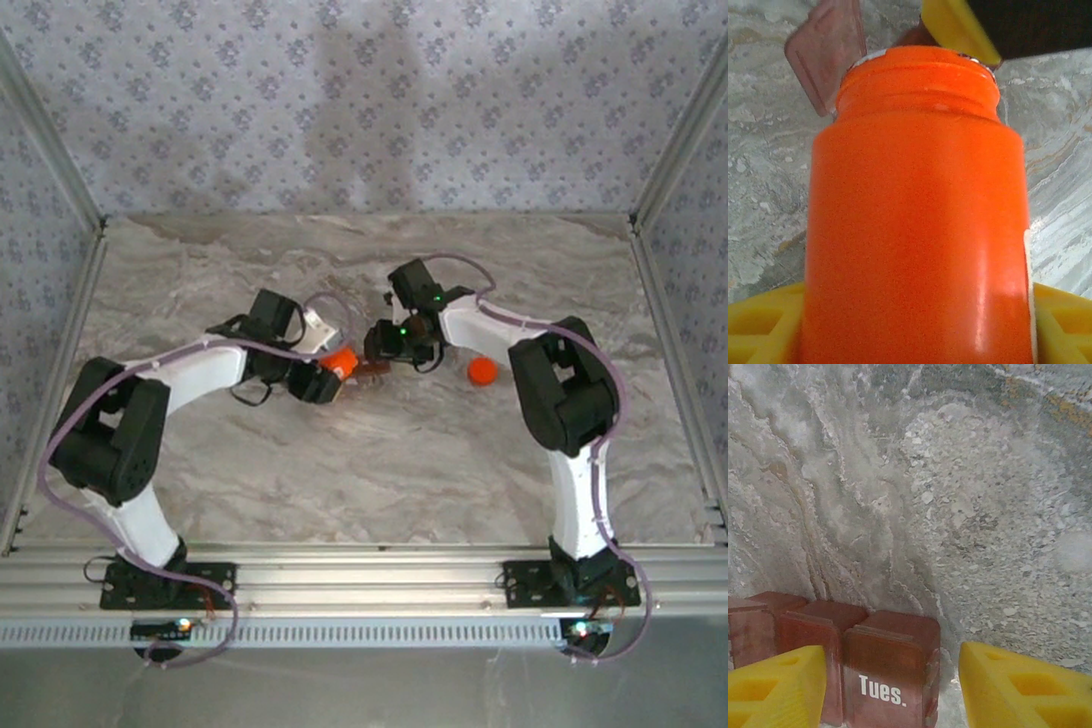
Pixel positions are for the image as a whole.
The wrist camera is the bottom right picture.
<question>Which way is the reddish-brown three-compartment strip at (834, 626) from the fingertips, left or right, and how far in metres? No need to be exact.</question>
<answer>0.02 m left</answer>
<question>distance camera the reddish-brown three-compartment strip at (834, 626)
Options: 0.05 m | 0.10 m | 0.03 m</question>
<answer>0.10 m</answer>
